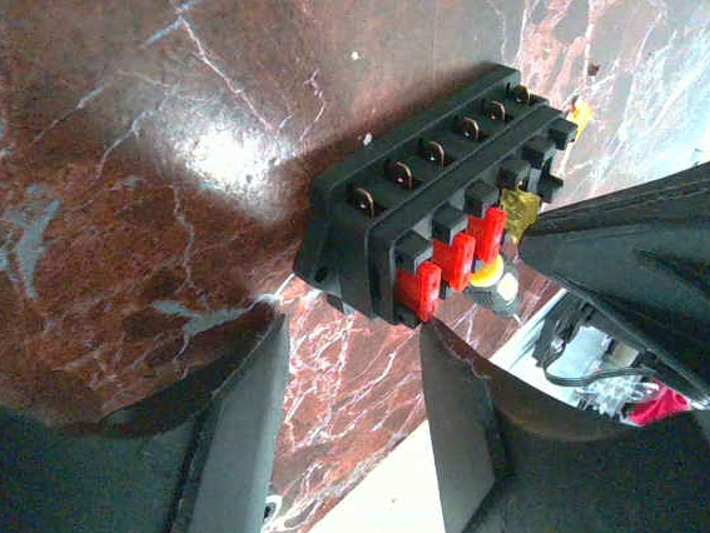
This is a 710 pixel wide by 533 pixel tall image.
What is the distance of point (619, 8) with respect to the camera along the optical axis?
0.728ft

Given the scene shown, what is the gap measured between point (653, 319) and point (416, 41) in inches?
4.03

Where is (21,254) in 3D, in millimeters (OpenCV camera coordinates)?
(-59, -2, 86)

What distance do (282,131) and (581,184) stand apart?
25.0 cm

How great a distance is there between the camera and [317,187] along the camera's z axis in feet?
0.424

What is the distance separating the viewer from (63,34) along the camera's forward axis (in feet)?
0.247

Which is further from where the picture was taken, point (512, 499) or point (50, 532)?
point (512, 499)

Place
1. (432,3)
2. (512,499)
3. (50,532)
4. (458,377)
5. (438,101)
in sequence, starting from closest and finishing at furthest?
(50,532), (512,499), (458,377), (432,3), (438,101)

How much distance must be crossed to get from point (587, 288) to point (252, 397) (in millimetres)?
102

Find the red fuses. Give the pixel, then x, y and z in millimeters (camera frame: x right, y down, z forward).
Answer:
(455, 254), at (28, -3, 136)

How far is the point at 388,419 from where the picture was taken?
10.10 inches

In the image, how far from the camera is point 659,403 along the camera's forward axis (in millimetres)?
792

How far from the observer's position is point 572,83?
0.224 m

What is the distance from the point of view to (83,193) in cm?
8.9

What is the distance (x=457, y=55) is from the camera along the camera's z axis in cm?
15.1

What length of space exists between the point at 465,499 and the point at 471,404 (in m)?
0.020

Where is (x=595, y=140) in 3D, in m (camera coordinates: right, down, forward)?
(0.142, -0.074, 0.286)

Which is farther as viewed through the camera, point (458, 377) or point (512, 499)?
point (458, 377)
